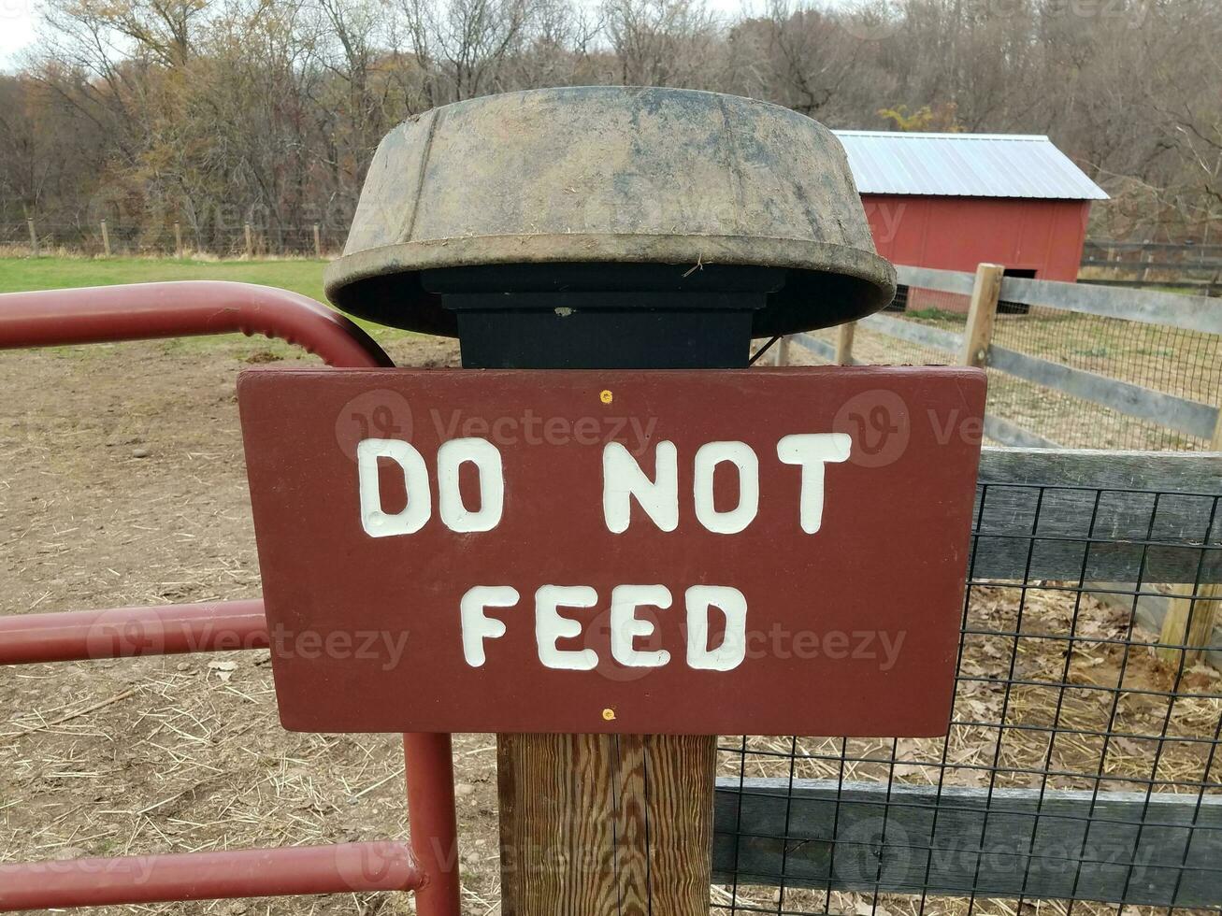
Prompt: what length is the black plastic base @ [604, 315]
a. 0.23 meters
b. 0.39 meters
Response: a.

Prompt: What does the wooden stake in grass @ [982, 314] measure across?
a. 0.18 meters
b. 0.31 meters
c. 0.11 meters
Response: c.

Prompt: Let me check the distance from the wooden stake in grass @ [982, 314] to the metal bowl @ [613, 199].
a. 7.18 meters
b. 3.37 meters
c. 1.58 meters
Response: b.

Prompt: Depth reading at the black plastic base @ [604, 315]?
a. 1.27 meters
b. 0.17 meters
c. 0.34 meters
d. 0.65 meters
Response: d.

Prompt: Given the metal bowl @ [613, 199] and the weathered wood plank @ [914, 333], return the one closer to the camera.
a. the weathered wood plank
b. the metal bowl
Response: b.

